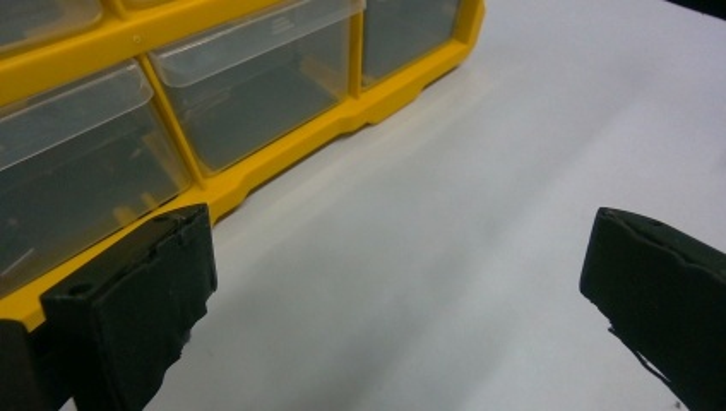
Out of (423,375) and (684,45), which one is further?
(684,45)

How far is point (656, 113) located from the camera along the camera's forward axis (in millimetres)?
306

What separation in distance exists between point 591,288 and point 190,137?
17.8cm

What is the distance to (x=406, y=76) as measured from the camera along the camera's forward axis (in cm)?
28.1

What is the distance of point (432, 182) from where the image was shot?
9.87 inches

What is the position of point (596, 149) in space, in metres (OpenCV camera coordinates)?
(0.175, -0.042, 0.277)

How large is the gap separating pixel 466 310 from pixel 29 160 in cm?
20.2

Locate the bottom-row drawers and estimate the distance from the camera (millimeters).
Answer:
(257, 91), 197 millimeters

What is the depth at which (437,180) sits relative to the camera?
0.252 m

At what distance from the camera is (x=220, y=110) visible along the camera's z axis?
186 mm

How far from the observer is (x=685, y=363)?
0.066 m

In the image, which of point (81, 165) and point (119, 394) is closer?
point (119, 394)

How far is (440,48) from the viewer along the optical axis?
303 millimetres

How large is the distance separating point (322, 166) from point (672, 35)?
402 mm

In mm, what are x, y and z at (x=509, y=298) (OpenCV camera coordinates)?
(80, 51, 202)

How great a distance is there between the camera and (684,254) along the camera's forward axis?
0.215 ft

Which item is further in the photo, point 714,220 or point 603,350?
point 714,220

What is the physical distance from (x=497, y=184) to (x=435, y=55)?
4.74 inches
